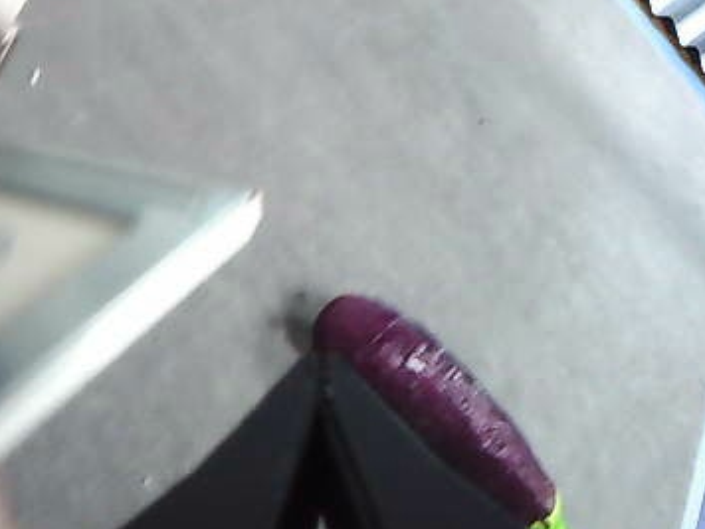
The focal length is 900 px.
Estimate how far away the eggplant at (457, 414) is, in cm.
41.5
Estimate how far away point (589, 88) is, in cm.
75.5
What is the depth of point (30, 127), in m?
0.380
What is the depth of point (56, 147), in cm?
38.3
